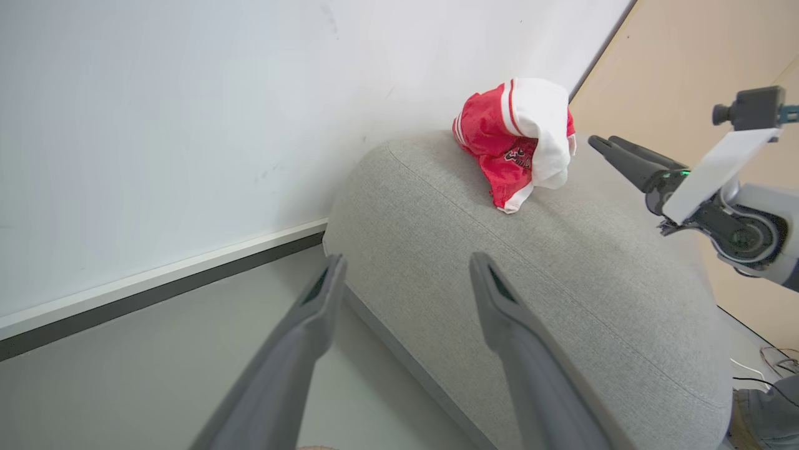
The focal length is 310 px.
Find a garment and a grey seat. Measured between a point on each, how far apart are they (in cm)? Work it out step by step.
Garment: pixel (512, 124), depth ≈ 35.4 cm
Grey seat: pixel (608, 280), depth ≈ 33.9 cm
Offset in the image plane ≈ 20.9 cm
Depth offset = 35.4 - 33.9 = 1.5 cm
Total distance = √(offset in the image plane² + depth offset²) = √(20.9² + 1.5²) = 21.0 cm
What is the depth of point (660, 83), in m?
1.066
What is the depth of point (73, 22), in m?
0.230
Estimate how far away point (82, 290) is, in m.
0.375
